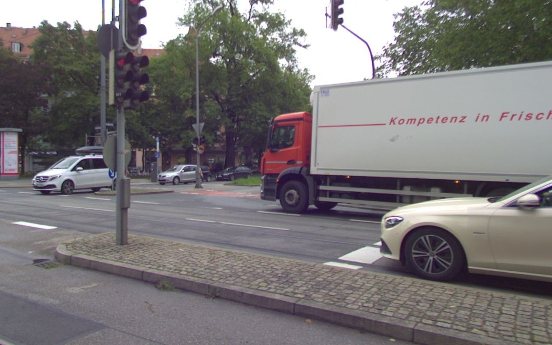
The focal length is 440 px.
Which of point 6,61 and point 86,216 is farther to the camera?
point 6,61

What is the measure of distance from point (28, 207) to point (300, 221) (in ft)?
28.8

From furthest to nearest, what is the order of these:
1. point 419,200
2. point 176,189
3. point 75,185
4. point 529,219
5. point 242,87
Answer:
point 242,87 → point 176,189 → point 75,185 → point 419,200 → point 529,219

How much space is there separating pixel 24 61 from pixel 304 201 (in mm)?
35446

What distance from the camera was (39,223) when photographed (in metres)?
9.86

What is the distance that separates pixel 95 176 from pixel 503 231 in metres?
20.0

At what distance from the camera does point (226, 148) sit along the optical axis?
62.7 meters

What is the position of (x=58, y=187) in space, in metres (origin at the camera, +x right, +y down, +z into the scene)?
(-10.49, 0.72, 19.86)

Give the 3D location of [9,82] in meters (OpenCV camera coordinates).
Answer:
(-23.94, -7.85, 36.20)

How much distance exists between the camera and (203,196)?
65.0 feet

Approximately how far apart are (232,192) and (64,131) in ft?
81.2

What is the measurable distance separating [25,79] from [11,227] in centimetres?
3354

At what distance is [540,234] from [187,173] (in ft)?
97.0

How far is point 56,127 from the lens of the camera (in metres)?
39.7

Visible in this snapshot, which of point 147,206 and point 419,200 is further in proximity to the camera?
point 147,206

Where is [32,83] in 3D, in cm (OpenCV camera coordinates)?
(-2353, -830, 3912)

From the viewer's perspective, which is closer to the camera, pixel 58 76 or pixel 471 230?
pixel 471 230

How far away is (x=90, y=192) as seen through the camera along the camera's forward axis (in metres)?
21.5

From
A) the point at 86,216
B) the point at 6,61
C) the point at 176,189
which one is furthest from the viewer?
the point at 6,61

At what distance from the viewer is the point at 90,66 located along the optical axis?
4066 centimetres

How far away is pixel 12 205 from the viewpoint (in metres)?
14.0

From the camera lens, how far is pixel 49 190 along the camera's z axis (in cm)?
2004

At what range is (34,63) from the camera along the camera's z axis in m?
38.5
